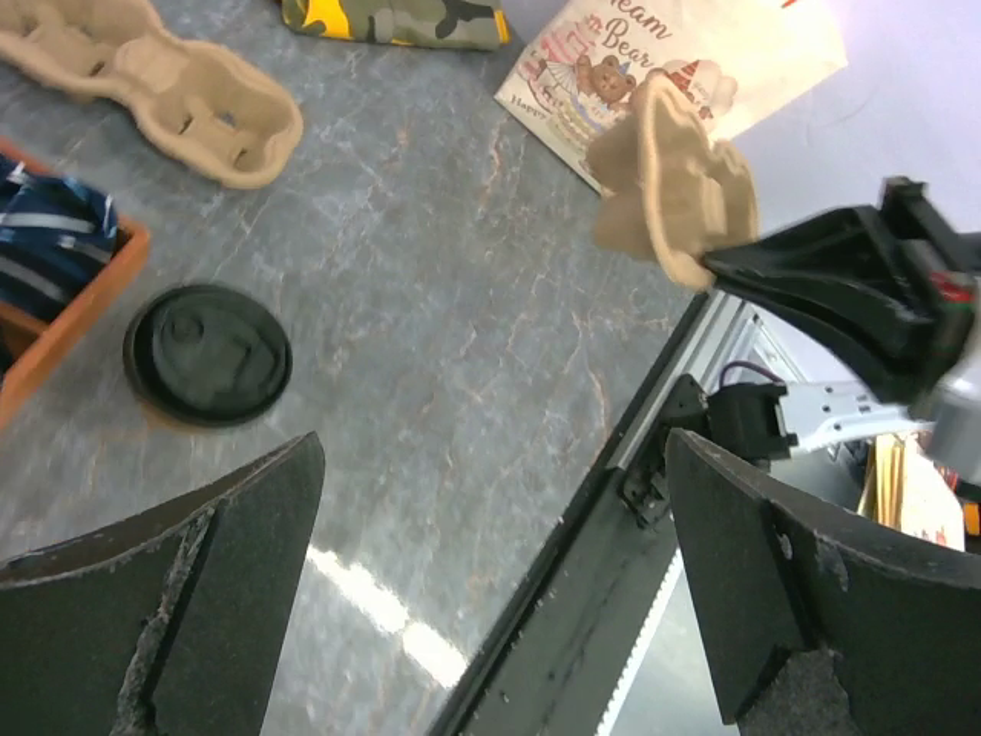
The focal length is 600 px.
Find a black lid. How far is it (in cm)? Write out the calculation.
Location: (206, 351)
Edge pixels: (207, 285), (207, 427)
Span in the image = 427 - 285 = 142 px
Real span ≈ 8.1 cm
Depth = focal length × real span / span in the image = 600 × 8.1 / 142 = 34.2 cm
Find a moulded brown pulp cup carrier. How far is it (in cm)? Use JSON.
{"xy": [200, 103], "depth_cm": 47.1}
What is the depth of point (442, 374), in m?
0.541
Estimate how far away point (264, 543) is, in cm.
11.2
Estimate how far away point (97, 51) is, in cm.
43.8
